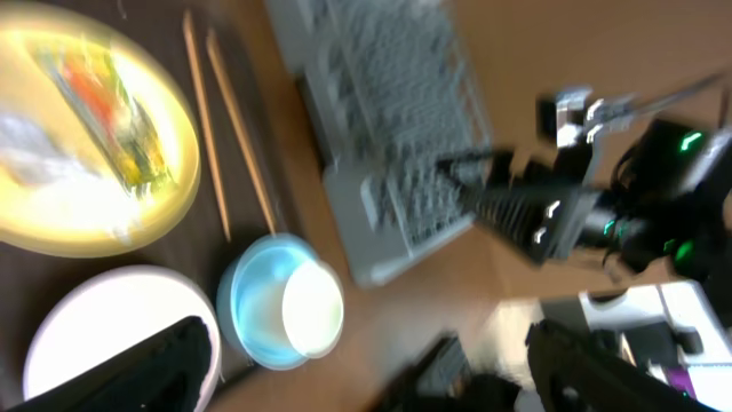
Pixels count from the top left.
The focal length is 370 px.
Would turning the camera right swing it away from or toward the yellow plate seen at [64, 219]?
Away from

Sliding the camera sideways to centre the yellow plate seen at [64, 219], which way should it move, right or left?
Left

